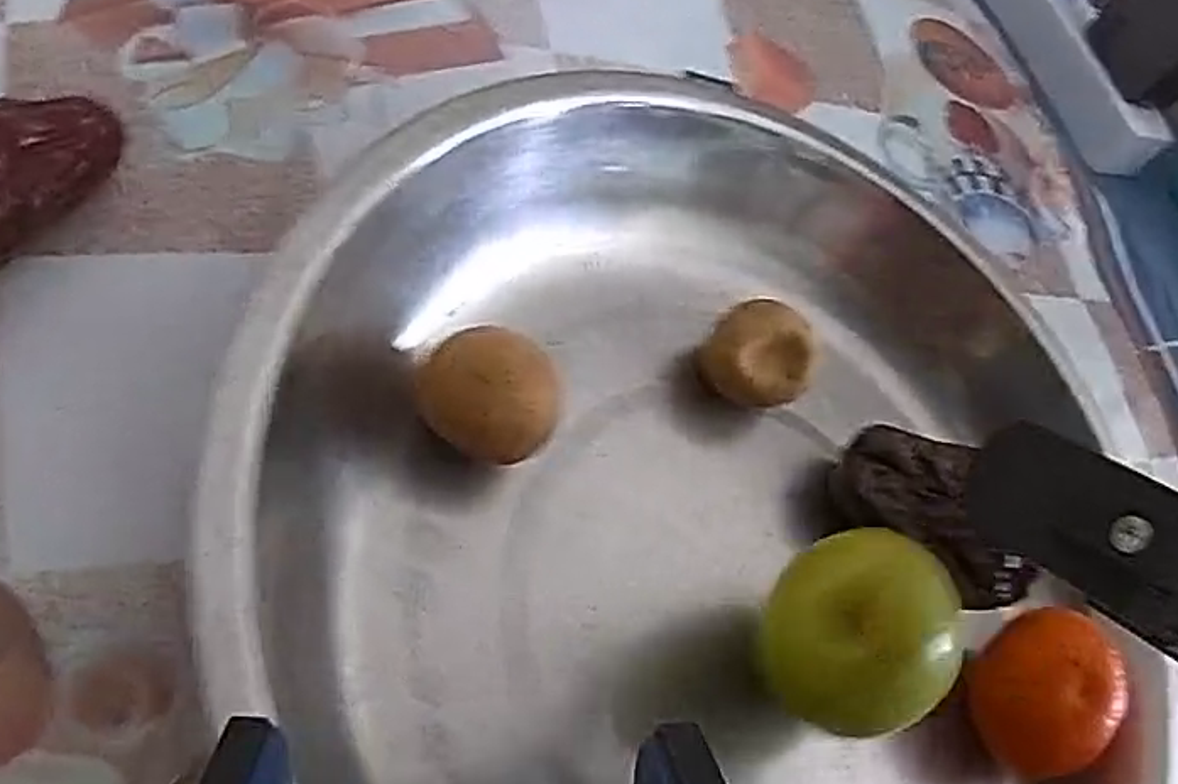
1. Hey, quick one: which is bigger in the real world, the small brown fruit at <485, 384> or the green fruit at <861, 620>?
green fruit
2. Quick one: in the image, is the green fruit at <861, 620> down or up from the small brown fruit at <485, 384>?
down
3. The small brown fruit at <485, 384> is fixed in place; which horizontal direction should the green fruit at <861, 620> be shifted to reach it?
left
